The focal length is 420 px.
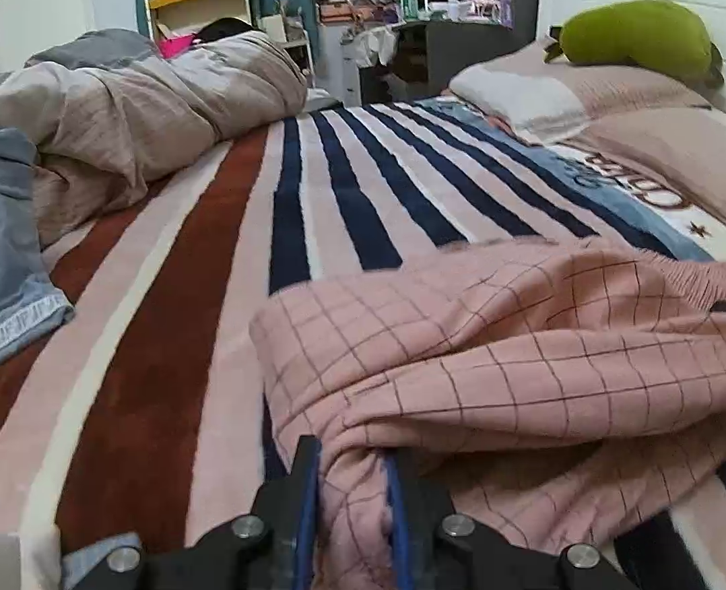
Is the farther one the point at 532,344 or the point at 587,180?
the point at 587,180

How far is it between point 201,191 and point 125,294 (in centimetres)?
27.3

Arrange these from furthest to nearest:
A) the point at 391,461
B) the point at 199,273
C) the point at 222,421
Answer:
1. the point at 199,273
2. the point at 222,421
3. the point at 391,461

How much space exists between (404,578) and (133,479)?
149mm

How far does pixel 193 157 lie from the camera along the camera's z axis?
0.67 meters

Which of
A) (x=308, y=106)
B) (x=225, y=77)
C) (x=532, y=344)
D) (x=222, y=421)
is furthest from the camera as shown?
(x=308, y=106)

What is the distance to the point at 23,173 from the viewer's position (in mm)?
317

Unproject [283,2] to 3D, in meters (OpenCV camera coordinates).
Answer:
(-0.469, -1.837, 2.063)

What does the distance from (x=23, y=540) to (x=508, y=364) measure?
200mm

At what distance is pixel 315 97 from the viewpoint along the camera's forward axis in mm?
1721

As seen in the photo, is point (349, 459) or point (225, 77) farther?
point (225, 77)

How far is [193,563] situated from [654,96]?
0.89 metres

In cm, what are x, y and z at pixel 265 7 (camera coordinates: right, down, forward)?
(-58.9, -183.5, 209.6)

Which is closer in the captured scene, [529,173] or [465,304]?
[465,304]

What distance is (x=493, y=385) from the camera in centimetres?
12.1

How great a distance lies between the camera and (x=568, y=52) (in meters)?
0.74

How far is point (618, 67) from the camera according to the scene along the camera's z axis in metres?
0.64

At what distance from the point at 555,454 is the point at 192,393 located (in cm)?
18.0

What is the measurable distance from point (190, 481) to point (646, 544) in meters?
0.20

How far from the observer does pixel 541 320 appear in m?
0.16

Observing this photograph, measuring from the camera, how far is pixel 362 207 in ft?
1.40

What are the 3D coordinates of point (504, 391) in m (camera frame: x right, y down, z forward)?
(0.044, 0.029, 0.119)

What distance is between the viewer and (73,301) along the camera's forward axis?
30.8 cm
